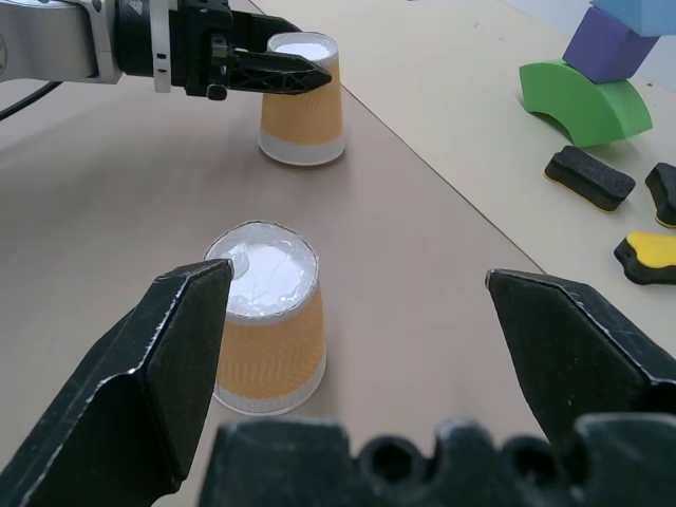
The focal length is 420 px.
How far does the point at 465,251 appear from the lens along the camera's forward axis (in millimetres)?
314

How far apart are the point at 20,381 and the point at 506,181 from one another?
379mm

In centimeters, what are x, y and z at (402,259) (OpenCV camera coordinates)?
(5.1, 0.6, 30.2)

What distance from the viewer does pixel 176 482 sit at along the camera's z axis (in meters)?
0.07

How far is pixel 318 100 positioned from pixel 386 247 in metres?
0.12

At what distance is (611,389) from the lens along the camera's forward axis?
0.205ft

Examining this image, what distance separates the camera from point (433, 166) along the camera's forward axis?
37.8 centimetres

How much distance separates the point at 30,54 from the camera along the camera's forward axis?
24.7 centimetres

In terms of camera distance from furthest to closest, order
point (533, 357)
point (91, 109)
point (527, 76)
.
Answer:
point (527, 76) > point (91, 109) > point (533, 357)

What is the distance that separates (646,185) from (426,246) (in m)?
0.24

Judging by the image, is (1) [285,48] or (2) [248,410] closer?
(2) [248,410]

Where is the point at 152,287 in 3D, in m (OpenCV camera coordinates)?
(-0.031, 0.006, 0.073)

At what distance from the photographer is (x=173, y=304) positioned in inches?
2.70

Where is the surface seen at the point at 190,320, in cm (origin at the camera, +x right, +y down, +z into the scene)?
(-2.5, 1.2, 7.3)

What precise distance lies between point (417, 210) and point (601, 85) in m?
0.23

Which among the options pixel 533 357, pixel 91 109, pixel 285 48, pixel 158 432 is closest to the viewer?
pixel 158 432

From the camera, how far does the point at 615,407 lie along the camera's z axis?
6.1 centimetres

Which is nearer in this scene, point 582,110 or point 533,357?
point 533,357

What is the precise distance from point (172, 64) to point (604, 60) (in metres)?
0.37

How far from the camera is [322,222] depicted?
0.32m

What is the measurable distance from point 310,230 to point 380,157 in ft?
0.37

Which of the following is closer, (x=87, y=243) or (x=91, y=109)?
(x=87, y=243)

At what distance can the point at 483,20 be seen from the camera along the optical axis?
0.63 meters
